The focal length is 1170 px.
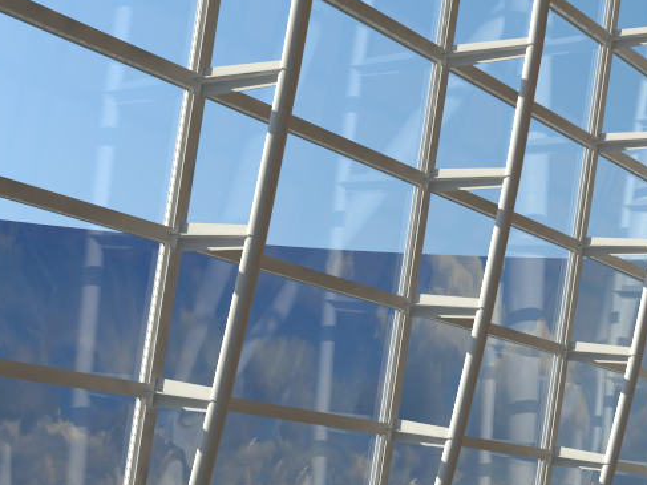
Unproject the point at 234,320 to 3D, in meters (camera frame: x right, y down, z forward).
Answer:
(-0.59, 0.52, 7.77)

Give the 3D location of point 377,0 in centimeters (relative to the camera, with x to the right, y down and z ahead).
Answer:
(46, -199, 1012)

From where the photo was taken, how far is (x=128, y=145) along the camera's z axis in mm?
8219

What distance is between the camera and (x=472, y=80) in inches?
436

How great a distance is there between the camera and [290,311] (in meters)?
9.37

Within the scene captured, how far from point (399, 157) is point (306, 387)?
2.23 meters

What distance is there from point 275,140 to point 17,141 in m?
1.64

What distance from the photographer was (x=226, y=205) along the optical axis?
8873 mm

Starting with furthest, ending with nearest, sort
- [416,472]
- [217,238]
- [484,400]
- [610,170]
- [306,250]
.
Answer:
[610,170] > [484,400] > [416,472] > [306,250] > [217,238]

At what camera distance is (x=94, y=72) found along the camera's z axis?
8.03 m

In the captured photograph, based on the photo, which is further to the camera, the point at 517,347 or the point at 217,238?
the point at 517,347

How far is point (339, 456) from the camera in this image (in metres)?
9.79

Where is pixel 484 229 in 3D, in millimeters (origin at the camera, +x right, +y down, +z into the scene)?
(1537, -118, 11286)

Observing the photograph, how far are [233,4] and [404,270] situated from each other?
2823 mm

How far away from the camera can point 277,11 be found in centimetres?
927

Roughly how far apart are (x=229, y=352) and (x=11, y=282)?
1457 millimetres

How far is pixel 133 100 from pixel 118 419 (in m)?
2.20

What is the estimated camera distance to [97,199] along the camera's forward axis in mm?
8025

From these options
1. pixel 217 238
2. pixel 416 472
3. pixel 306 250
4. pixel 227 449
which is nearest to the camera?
pixel 217 238

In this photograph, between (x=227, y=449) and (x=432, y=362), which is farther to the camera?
(x=432, y=362)

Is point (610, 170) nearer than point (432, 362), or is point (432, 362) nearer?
point (432, 362)

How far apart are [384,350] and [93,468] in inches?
124

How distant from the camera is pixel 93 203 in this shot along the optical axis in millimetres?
8005
